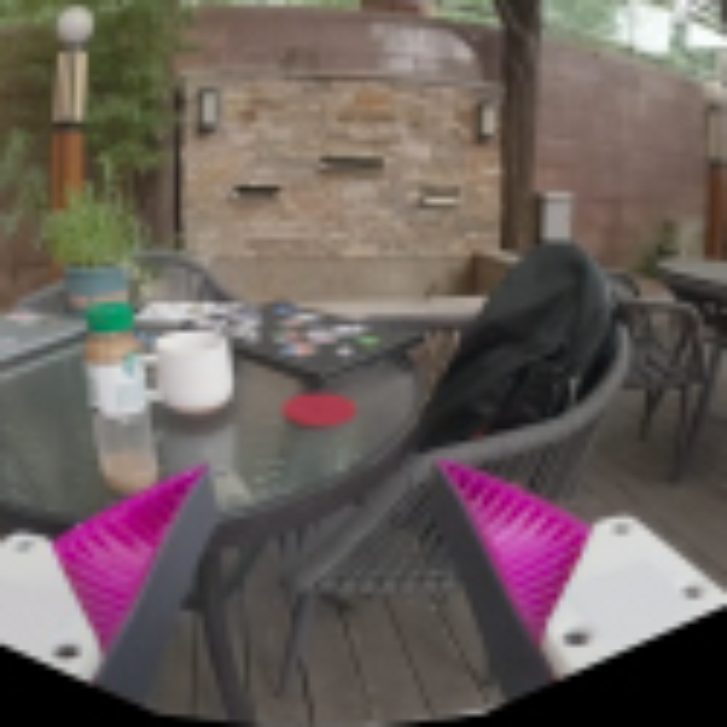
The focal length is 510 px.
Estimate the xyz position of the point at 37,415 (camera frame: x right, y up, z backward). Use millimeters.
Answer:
(-389, -81, -527)

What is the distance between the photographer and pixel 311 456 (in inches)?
19.50

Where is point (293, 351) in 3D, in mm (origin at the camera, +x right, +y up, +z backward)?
(-102, 16, -746)

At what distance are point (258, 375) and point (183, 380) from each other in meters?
0.166

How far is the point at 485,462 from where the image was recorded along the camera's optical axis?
590 mm

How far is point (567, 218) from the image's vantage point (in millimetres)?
4275

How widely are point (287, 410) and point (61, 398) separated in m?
0.300

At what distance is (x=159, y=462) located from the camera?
17.94 inches

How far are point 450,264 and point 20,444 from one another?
4030mm

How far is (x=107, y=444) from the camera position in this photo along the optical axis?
420 millimetres

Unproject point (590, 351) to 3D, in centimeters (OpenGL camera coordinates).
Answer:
(32.5, 0.6, -68.0)

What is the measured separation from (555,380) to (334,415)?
32.3cm

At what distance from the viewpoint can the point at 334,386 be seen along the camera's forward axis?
667 mm

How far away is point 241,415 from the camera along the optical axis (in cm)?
57.9

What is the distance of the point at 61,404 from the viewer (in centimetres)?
56.4

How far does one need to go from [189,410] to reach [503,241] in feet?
13.601

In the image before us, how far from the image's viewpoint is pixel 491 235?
13.938 ft
